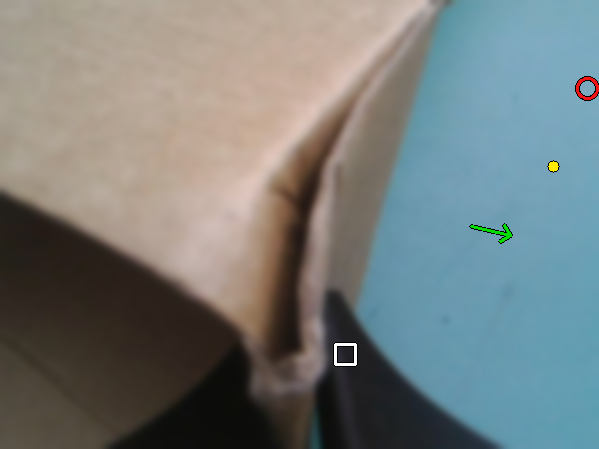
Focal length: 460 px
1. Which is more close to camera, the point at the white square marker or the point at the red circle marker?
Closer: the point at the white square marker
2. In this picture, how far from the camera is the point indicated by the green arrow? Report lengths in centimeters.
Looks like 26.2 centimetres.
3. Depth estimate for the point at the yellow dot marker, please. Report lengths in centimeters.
I'd estimate 28.2 centimetres.
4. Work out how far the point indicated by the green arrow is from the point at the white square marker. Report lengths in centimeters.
About 20.7 centimetres apart.
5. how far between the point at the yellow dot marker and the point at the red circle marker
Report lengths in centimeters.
Close to 7.1 centimetres.
